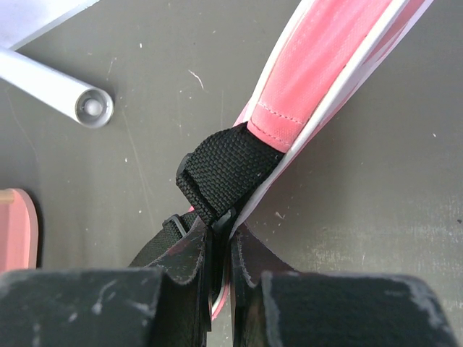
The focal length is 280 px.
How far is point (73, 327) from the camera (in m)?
0.030
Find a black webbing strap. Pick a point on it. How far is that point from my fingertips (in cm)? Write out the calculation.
Where the fingertips would meet: at (224, 214), depth ≈ 14.9 cm
Black webbing strap: at (219, 176), depth ≈ 10.5 cm
Forward = object depth - fingertip depth = 10.5 - 14.9 = -4.4 cm
Right of the fingertips ≈ -0.1 cm
Down from the fingertips ≈ -2.0 cm
Distance = √(forward² + right² + down²) = √((-4.4)² + (-0.1)² + (-2.0)²) = 4.8 cm
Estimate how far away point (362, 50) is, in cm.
9.0
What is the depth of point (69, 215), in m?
0.539
